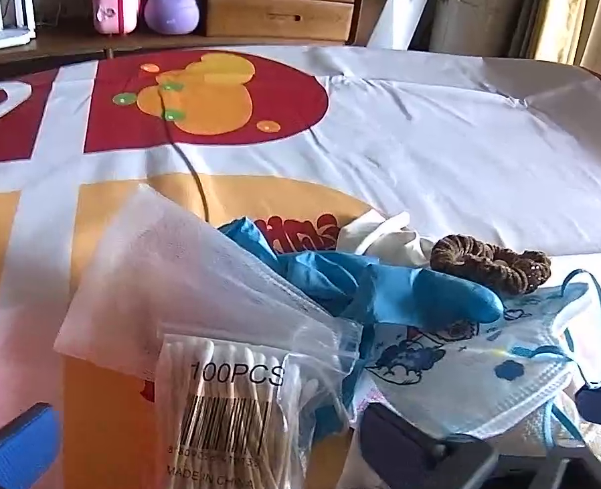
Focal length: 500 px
With the swab bag at column 234, row 446 as zero, what's the depth of the point at column 106, row 191? (in centimetres) A rough figure will do. Answer in a sentence.
Answer:
Depth difference is 15 cm.
How far from the camera would you say the point at column 13, row 230 is? (in centimetres) A rough figure will do. Tell me briefly.
Answer:
Somewhere near 26 cm.
Can you tell if the tabletop at column 448, row 138 is more than 60 cm away from the camera? True or false?
Answer:
false
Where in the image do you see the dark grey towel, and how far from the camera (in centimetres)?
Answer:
I don't see any dark grey towel in this image.
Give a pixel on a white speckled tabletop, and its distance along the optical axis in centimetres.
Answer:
I can't answer that: there isn't a white speckled tabletop in the photo.
